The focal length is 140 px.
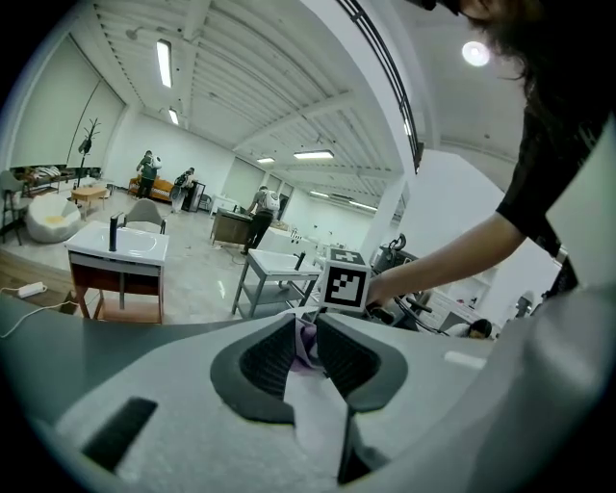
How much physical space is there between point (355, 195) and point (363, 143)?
2.568 metres

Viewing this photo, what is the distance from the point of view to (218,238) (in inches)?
111.04

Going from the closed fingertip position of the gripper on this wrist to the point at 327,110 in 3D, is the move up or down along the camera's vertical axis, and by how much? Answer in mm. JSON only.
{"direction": "up", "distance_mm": 1919}

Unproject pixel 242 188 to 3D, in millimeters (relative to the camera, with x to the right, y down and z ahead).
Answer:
(-2510, -2138, 5007)

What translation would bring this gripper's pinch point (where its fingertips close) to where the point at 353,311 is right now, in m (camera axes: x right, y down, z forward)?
(0.054, 0.039, 0.079)

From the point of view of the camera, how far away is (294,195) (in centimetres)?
558.4

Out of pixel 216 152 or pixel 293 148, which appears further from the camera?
pixel 216 152

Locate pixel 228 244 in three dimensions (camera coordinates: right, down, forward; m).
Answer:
(-1.943, -0.022, 3.275)

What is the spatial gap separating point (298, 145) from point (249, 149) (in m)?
2.272

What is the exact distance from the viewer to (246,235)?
10.187ft

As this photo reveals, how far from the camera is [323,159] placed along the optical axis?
3.590 meters

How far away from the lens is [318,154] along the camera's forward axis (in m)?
2.733

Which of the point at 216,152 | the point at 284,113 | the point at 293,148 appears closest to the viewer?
the point at 284,113

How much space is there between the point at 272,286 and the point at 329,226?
442.9 centimetres

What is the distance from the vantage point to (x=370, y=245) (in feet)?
7.644

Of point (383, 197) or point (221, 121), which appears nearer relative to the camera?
point (383, 197)

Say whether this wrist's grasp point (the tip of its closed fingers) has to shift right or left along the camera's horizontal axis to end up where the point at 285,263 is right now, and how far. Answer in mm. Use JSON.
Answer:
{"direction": "left", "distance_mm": 233}

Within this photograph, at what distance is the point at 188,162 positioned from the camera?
3.678 meters

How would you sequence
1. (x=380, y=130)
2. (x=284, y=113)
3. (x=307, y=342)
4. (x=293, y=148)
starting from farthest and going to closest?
(x=293, y=148) > (x=284, y=113) > (x=380, y=130) > (x=307, y=342)

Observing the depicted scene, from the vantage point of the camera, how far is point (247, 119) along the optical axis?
2625 mm

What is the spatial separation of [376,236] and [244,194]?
16.148 ft

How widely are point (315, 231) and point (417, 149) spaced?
430.9cm

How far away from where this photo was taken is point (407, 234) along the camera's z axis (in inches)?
104.91

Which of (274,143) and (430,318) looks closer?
(430,318)

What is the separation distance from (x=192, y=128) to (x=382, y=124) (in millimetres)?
5466

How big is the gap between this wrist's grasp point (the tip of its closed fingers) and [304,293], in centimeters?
159.3

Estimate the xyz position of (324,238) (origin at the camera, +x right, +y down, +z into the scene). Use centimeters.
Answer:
(62.4, -26.3, 568.0)
